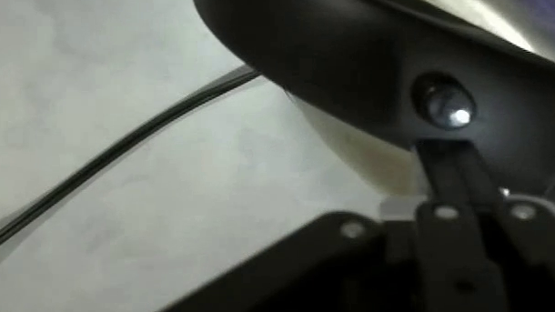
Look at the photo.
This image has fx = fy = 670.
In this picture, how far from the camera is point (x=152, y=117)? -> 41.5 centimetres
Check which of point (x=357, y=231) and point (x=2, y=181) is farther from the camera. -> point (x=2, y=181)
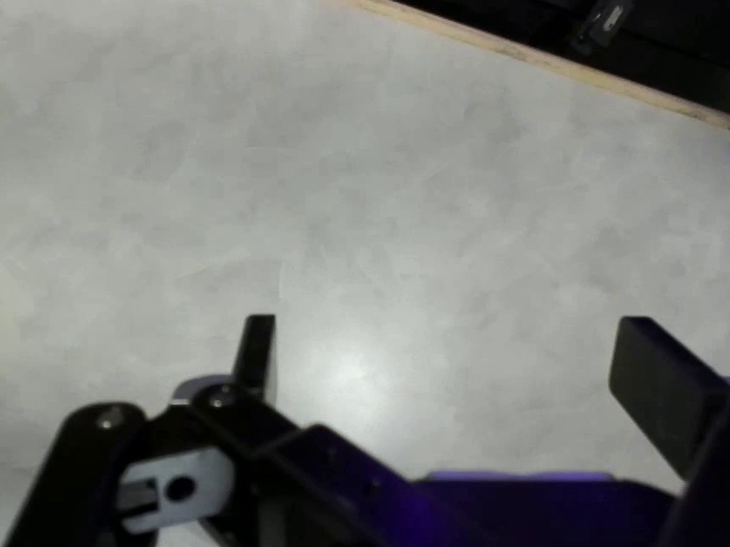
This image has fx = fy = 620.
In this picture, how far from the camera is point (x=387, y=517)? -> 7.9 centimetres
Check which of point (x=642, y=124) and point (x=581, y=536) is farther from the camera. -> point (x=642, y=124)
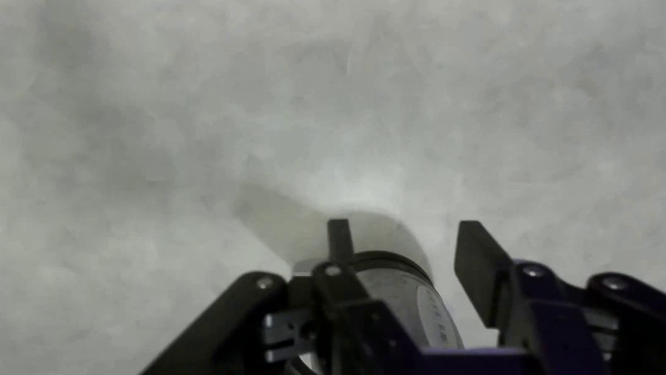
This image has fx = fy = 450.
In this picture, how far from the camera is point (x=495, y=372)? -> 9.0 centimetres
